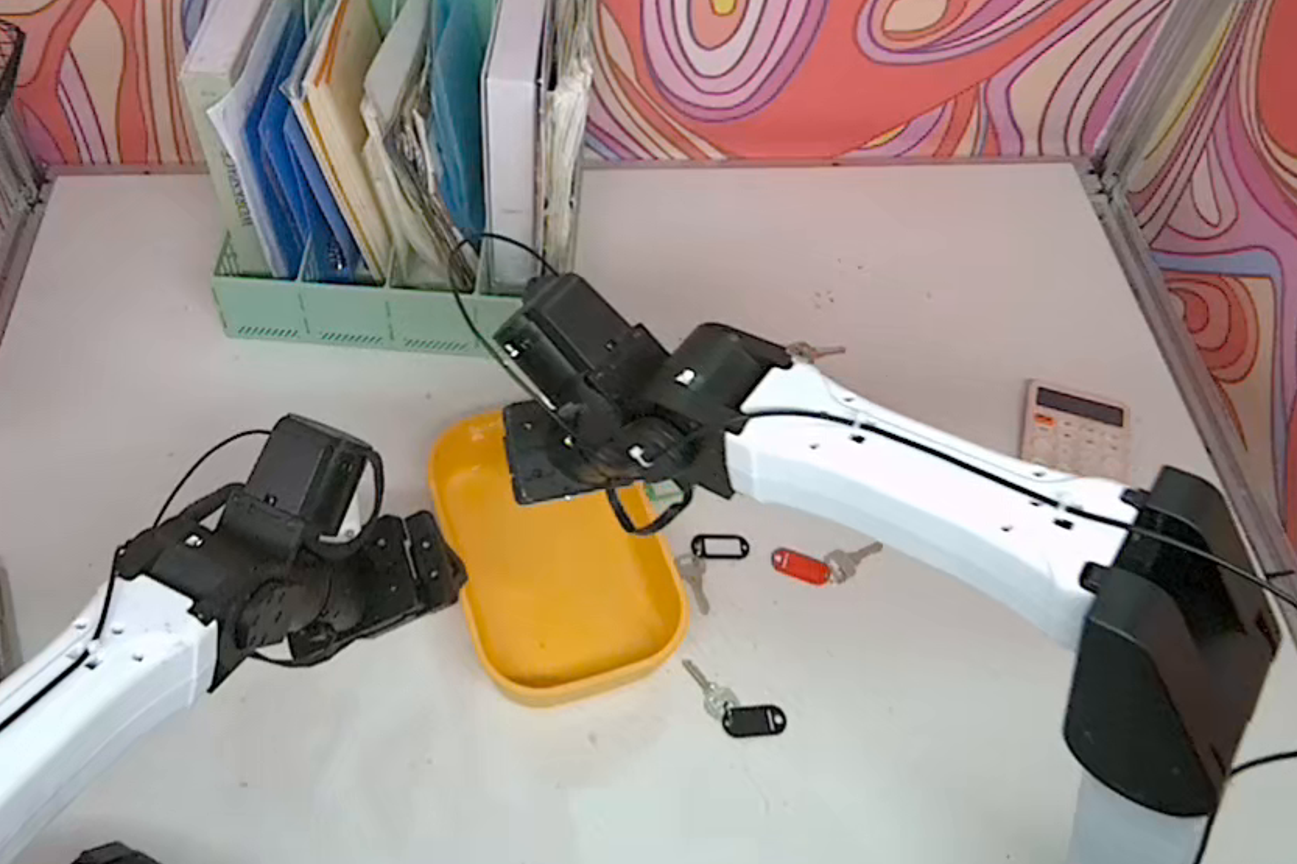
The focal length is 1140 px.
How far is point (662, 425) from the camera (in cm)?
59.0
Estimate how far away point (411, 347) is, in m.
1.073
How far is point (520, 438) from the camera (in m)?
0.745
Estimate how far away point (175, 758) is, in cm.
85.5
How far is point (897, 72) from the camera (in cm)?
117.2
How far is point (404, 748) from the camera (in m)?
0.854
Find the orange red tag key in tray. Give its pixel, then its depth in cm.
(815, 573), 92.9 cm
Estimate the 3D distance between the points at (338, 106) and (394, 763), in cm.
51.8
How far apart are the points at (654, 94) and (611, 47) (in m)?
0.076
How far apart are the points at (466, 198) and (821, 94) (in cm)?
41.5
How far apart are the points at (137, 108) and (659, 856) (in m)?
0.870
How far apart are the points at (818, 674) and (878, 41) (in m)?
0.626
